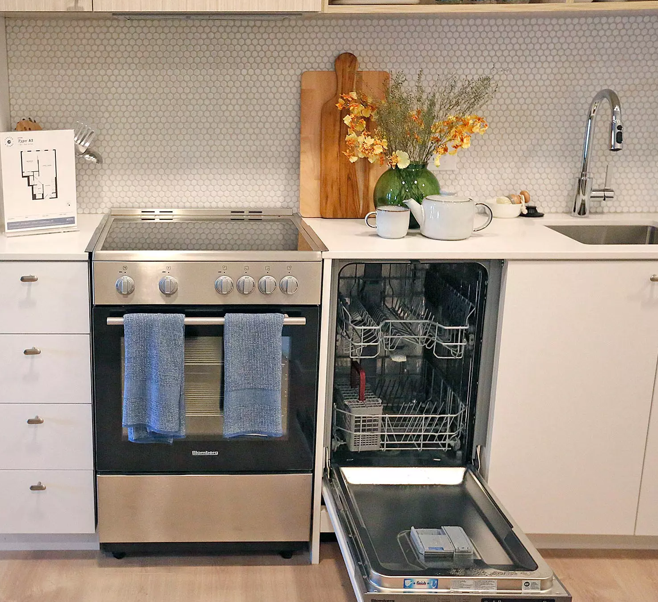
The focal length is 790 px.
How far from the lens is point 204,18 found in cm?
255

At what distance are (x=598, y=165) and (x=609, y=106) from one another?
8.1 inches

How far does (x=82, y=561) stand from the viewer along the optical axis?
7.79 ft

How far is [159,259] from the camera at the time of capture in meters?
2.12

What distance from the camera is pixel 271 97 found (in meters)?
2.67

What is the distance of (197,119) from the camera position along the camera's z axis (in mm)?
2666

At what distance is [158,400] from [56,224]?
0.65 m

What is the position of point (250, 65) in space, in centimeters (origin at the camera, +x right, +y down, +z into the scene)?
(-26, -78, 264)

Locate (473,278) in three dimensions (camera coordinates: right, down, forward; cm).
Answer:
(43, -7, 235)

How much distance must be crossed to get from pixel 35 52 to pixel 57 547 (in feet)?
5.15

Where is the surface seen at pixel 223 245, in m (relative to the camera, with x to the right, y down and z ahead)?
(-0.30, -0.16, 2.28)

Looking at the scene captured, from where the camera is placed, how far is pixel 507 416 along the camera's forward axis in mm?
2337

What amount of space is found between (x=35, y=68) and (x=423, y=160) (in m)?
1.29

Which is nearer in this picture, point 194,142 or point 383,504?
point 383,504

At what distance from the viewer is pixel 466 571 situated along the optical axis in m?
1.77

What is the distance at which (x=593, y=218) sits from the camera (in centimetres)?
276

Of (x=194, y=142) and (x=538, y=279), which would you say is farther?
(x=194, y=142)

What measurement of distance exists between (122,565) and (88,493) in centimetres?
24

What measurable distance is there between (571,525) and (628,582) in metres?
0.22

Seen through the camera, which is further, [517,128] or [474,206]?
[517,128]

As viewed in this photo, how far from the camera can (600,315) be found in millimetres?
2270
